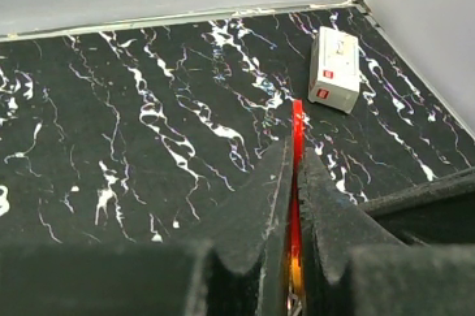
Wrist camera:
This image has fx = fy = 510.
the small white box width across: 0.058 m
